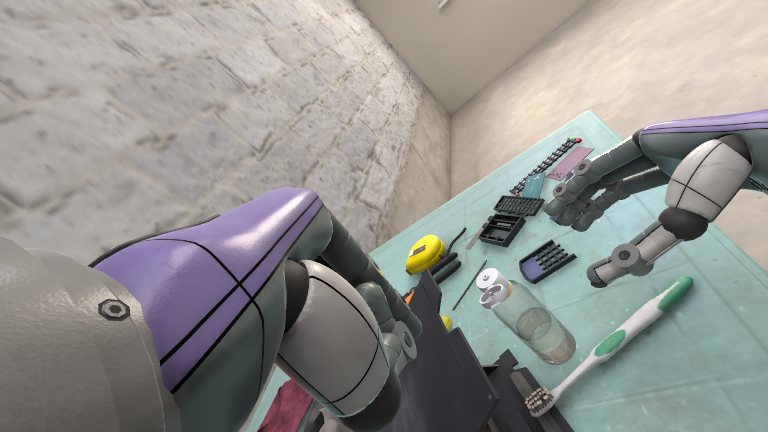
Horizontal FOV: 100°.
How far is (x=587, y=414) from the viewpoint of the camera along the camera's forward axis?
10.69 inches

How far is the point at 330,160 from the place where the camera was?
5.183 ft

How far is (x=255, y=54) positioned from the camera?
1586mm

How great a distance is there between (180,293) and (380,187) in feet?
5.720

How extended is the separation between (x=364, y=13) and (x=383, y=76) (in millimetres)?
1174

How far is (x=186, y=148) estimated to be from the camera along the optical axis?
1.023 metres

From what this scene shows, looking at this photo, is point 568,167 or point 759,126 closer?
point 759,126

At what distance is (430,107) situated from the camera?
3.478 meters

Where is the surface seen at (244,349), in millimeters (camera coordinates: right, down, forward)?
(-27, 26, 62)

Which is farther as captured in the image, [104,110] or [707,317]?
[104,110]

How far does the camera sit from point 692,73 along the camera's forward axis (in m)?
1.491

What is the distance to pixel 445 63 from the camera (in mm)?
3710

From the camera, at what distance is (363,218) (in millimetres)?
1528

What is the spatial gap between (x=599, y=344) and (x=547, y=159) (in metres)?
0.353

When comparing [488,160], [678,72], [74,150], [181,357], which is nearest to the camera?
[181,357]

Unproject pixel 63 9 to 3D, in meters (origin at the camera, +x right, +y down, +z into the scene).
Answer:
(-0.952, -0.613, 0.967)

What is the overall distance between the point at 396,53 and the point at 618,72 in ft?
7.656

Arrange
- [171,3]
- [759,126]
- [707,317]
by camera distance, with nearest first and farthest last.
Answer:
[759,126]
[707,317]
[171,3]

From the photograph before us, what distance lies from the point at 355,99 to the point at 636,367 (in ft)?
7.044

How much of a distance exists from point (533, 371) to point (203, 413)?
0.352 meters

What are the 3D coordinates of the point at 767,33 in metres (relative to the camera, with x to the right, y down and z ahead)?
(1.573, -0.749, 1.335)

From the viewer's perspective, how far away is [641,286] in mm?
309

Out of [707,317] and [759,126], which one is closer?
[759,126]
